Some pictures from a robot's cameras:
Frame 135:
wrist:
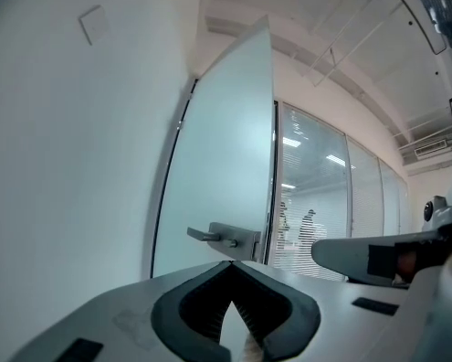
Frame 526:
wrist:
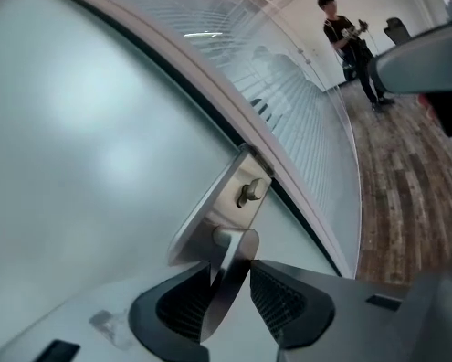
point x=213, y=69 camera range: 0.18 m
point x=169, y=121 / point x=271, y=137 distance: 0.16 m
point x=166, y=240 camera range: 0.13 m
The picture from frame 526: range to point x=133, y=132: 0.14 m
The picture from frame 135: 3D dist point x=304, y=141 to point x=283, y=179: 0.55 m
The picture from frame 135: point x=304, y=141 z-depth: 1.35 m
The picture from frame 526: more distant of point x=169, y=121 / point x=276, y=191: Point x=276, y=191
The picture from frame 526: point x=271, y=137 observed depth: 0.23 m
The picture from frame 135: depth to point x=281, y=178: 1.18 m
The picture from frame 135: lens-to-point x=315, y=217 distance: 1.19 m
